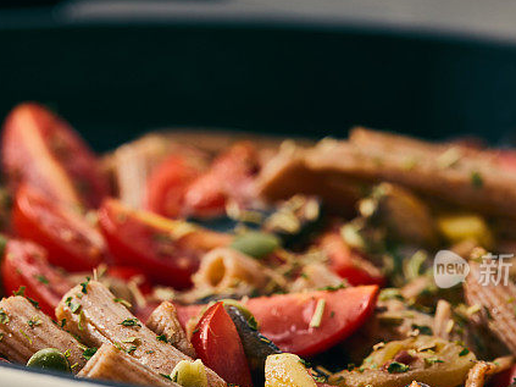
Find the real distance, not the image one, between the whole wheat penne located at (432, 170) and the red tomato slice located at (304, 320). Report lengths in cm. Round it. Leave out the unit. 8
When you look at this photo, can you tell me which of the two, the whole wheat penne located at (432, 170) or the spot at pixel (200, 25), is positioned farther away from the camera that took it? spot at pixel (200, 25)
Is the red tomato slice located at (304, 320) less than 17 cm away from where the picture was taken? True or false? False
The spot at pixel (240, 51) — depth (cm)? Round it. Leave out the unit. 49
